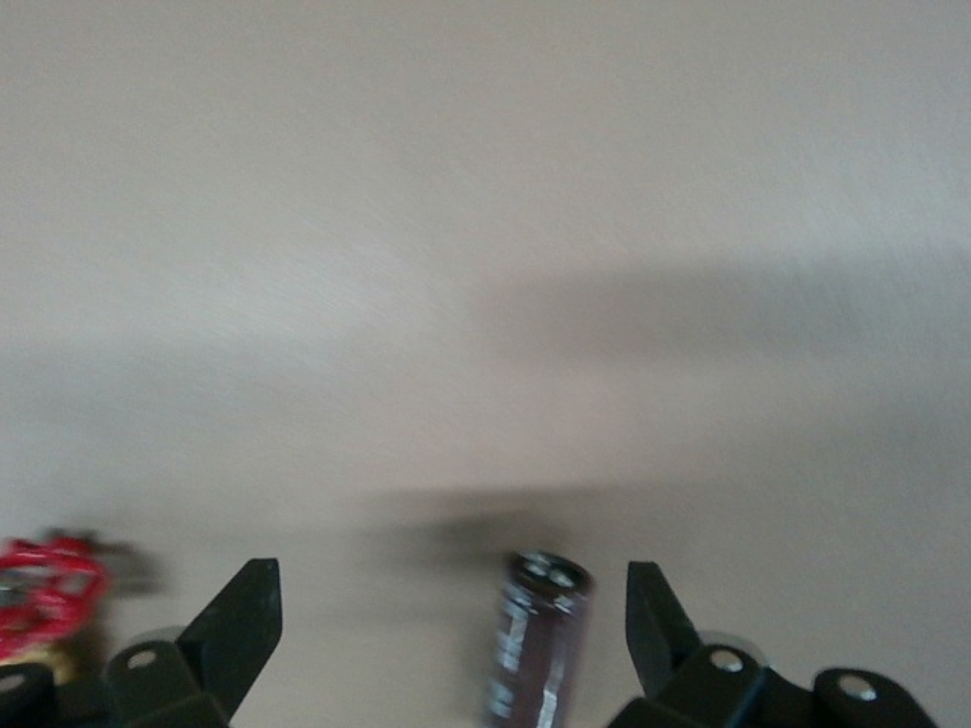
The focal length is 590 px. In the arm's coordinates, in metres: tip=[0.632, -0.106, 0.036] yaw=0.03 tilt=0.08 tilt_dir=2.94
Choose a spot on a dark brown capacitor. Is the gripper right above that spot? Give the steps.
Dark brown capacitor: pixel (548, 590)
Spot straight below the gripper: (470, 537)
Gap right in the picture: about 0.027 m
Gap up in the picture: about -0.008 m
Picture right, in the arm's axes = (cos(yaw), sin(yaw)) = (cos(0.03), sin(0.03)) = (1.000, 0.030)
Picture up, in the arm's axes = (-sin(yaw), cos(yaw)) = (-0.030, 1.000)
Move = gap right * picture right + gap up * picture up = 0.027 * (1.000, 0.030) + (-0.008) * (-0.030, 1.000) = (0.027, -0.007) m
New position = tip + move = (0.632, -0.106) + (0.027, -0.007) = (0.659, -0.113) m
Distance to move = sqrt(0.027^2 + (-0.007)^2) = 0.028 m
Lined up (within 0.02 m)? 0.028 >= 0.02, so no
